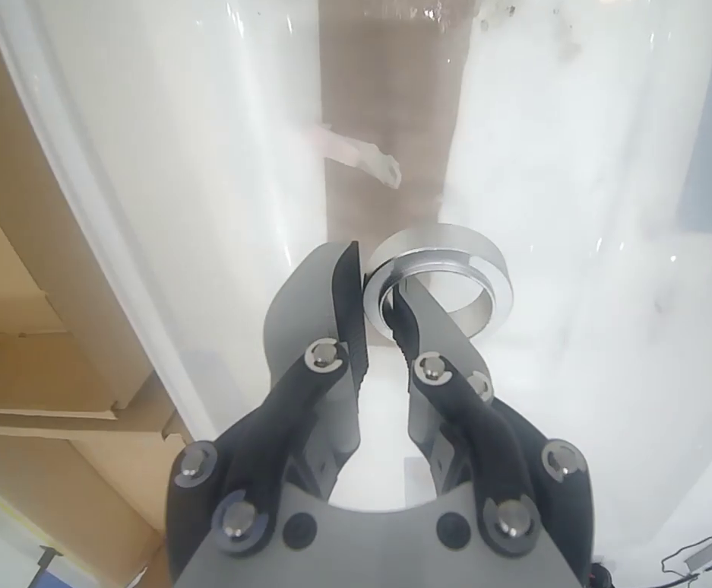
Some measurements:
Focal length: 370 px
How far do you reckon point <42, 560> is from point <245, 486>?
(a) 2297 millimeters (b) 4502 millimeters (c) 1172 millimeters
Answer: (b)
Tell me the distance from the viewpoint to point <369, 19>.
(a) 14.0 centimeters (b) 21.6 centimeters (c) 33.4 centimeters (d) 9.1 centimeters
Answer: (a)
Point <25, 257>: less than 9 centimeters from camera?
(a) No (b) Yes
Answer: (a)
